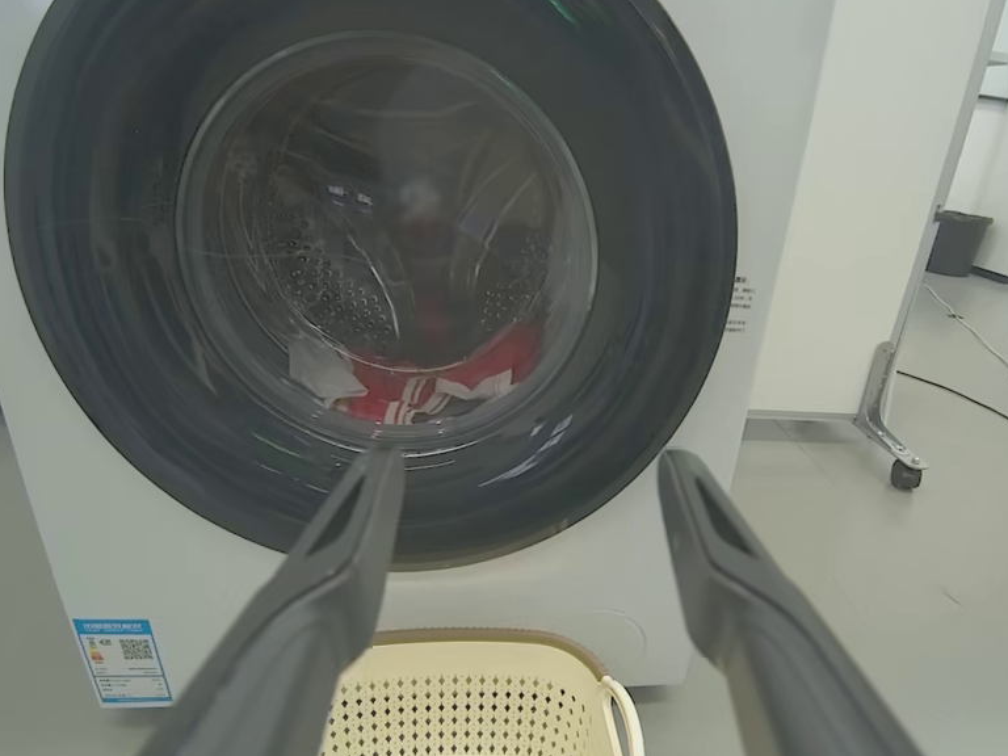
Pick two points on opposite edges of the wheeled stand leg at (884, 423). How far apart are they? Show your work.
Actual size ≈ 24.1 cm
Endpoints: (870, 369), (901, 488)
Size in the image = √((901 − 870)² + (488 − 369)²) = 123 px
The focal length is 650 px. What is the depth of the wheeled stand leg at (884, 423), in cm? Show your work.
Depth = focal length × actual size / size in the image = 650 × 24.1 / 123 = 127.4 cm
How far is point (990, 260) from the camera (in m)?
3.081
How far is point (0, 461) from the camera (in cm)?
103.7
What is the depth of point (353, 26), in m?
0.405
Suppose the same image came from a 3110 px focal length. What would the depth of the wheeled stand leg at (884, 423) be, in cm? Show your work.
Depth = focal length × actual size / size in the image = 3110 × 24.1 / 123 = 609.4 cm
